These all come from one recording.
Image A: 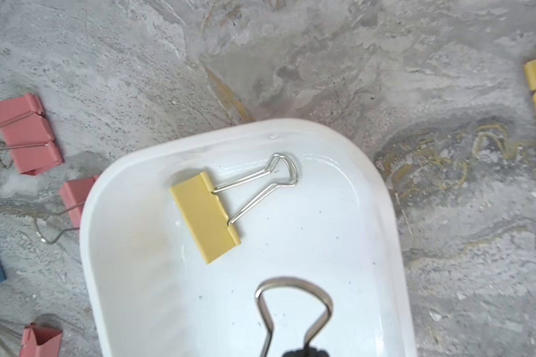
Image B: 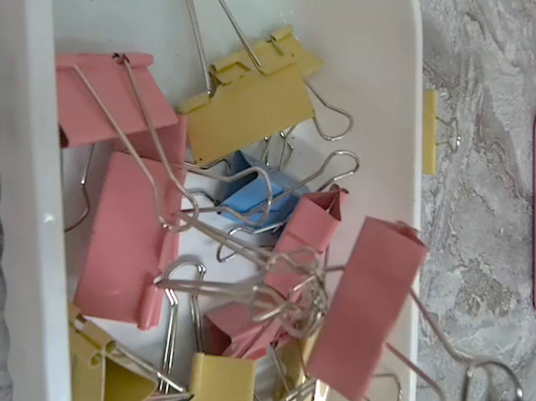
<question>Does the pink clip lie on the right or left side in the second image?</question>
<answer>Right.</answer>
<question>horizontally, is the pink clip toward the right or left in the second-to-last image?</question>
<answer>Left.</answer>
